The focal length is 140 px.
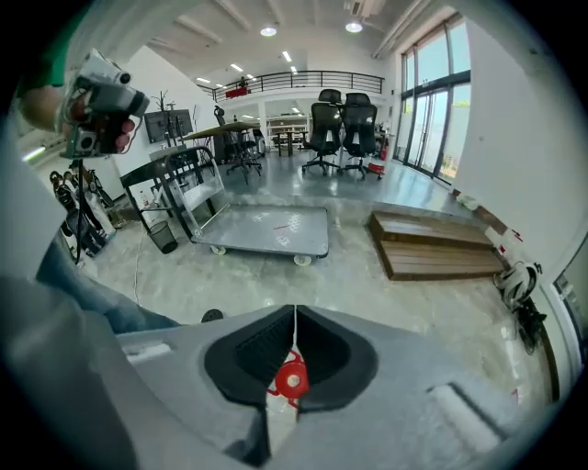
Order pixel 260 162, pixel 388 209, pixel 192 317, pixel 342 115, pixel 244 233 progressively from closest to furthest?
pixel 192 317 → pixel 244 233 → pixel 388 209 → pixel 342 115 → pixel 260 162

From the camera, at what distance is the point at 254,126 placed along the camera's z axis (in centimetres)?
143.2

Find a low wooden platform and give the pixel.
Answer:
[432,245]

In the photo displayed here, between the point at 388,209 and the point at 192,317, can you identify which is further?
the point at 388,209

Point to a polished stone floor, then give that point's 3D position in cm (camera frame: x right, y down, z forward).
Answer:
[367, 285], at (47.4, 32.9, 84.0)

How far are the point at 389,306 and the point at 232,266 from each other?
110.8 centimetres

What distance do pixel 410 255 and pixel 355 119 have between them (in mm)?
1707

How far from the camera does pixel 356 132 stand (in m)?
1.476

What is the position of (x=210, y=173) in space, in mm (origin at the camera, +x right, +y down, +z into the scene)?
(-1904, -1393, 2628)

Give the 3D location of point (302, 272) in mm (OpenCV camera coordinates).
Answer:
(40, 255, 951)

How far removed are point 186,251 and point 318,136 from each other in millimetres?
2127

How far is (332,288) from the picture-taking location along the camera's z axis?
0.839 metres

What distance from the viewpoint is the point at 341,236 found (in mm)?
1259

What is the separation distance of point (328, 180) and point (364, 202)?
0.679 meters

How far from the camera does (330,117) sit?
1.472 meters

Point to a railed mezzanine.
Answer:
(295, 80)

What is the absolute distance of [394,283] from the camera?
82.7cm

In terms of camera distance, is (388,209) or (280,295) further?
(388,209)

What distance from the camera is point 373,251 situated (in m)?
1.093

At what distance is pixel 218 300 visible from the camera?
0.763m

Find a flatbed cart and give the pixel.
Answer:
[266, 229]
